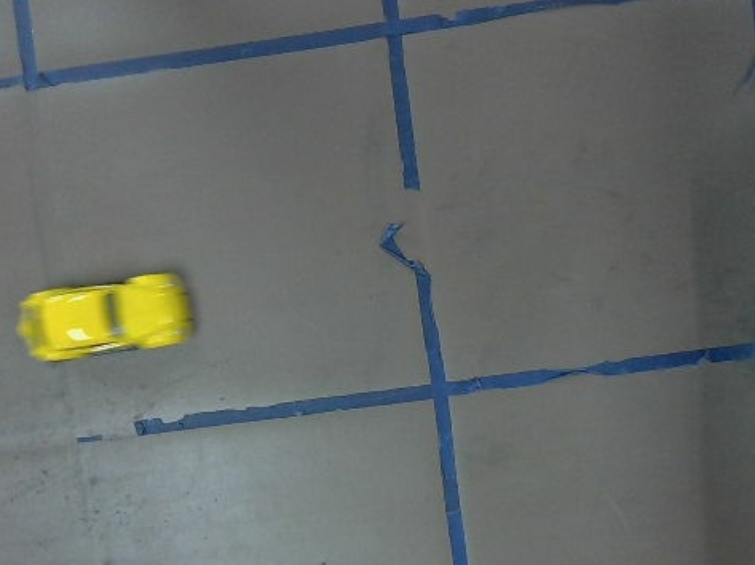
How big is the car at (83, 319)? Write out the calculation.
True size: about 12.1 cm
Opposite edges: (17, 329), (188, 305)
Size in the image = sqrt((188 - 17)^2 + (329 - 305)^2) = 173 px
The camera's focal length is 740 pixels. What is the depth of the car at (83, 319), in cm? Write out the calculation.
Depth = focal length * true size / size in the image = 740 * 12.1 / 173 = 51.8 cm
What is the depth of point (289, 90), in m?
0.49
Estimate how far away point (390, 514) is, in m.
0.51
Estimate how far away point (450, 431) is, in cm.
50.3
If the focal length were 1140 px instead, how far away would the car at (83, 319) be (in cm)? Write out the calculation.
Depth = focal length * true size / size in the image = 1140 * 12.1 / 173 = 79.7 cm
